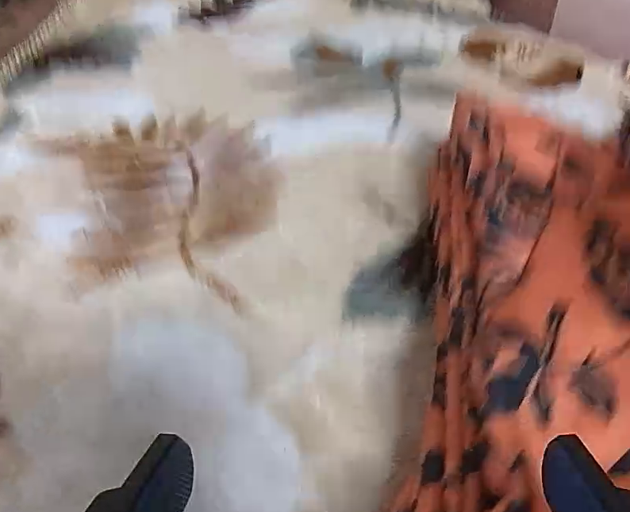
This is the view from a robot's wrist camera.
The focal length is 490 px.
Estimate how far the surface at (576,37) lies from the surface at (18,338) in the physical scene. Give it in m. 0.668 m
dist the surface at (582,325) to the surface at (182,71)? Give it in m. 0.316 m
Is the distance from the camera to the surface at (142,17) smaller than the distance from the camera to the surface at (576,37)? Yes
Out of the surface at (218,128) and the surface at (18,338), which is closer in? The surface at (18,338)
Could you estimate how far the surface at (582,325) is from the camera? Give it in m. 0.152 m
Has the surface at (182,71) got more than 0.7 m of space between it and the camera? No
